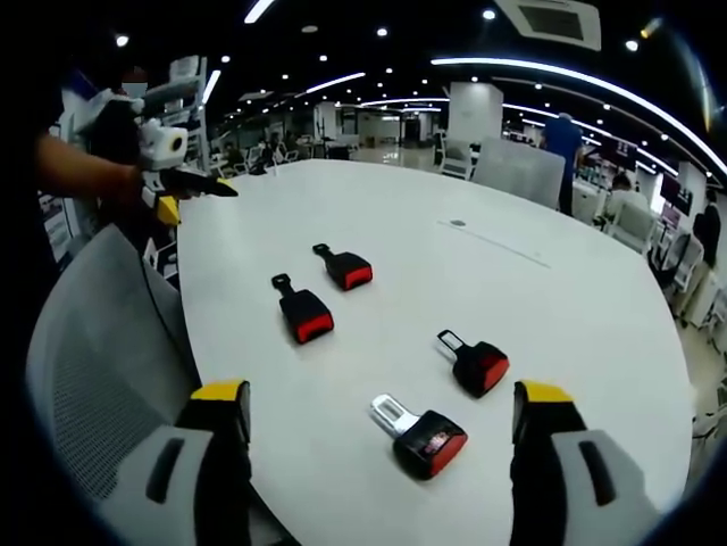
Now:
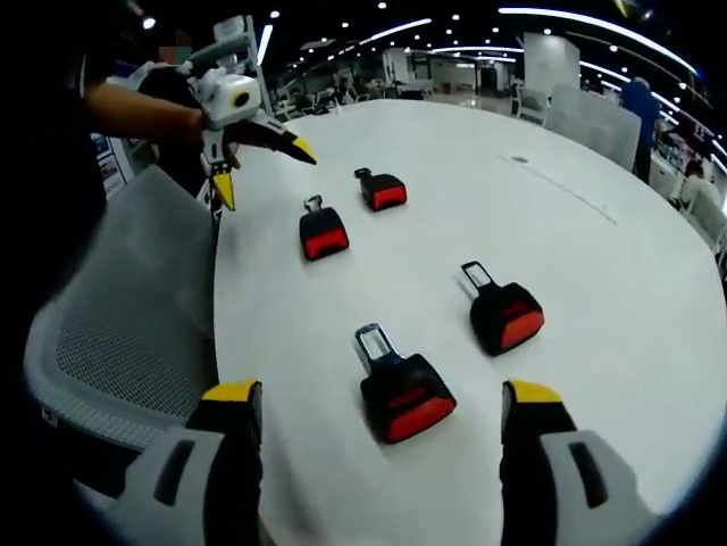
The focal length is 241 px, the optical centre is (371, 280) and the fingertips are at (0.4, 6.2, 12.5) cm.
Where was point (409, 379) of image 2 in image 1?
[431, 428]
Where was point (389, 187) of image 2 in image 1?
[357, 268]
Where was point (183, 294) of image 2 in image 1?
[154, 384]
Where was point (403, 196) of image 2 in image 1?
[370, 275]
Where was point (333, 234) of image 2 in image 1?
[321, 319]
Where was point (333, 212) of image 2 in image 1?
[312, 295]
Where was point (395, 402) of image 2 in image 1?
[429, 447]
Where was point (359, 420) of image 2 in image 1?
[396, 470]
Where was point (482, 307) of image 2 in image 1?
[462, 364]
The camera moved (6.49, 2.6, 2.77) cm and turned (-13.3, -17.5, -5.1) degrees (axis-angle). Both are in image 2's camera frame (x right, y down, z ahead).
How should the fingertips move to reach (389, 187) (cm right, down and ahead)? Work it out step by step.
Match in image 1: (357, 268)
Lens distortion: small
Without the rotation = (357, 268) rotated by (13.3, 17.5, 5.1) degrees = (437, 211)
Parallax in x = 437 - 389 = 48 px
Pixels from centre = 437 - 371 = 66 px
Depth = (focal length * move right - pixels from centre * move ahead) / parallax = (241 * 6.49 - 66 * 2.77) / 48 = (1564.09 - 182.82) / 48 = 1381.27 / 48 = 28.8 cm
Right of the camera ≈ 2.2 cm
Down from the camera ≈ -11.8 cm
Offset = (right, down, depth) - fingertips = (2.2, -11.8, 28.8) - (0.4, 6.2, 12.5) = (1.8, -18.0, 16.3) cm
Between the fingers? no
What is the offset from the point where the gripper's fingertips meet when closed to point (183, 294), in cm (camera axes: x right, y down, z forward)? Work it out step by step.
Match in image 1: (154, 384)
Lens distortion: too large to triangulate
Estimated depth ≈ 23.2 cm
Right of the camera ≈ -23.5 cm
Down from the camera ≈ 1.7 cm
Offset = (right, down, depth) - fingertips = (-23.5, 1.7, 23.2) - (0.4, 6.2, 12.5) = (-23.9, -4.5, 10.7) cm
Between the fingers? no
